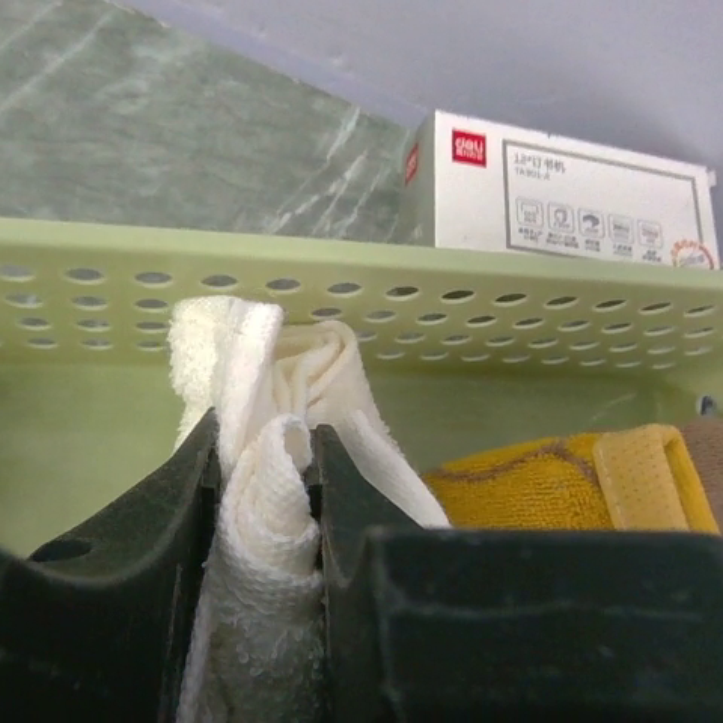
### If the goal is to get the cloth @ x=699, y=478 nearer the photo's vertical midline, should I tap its left or right side?
right

### Which way should the cloth @ x=699, y=478 slide to get closer to the centre of the photo, right or left?
left

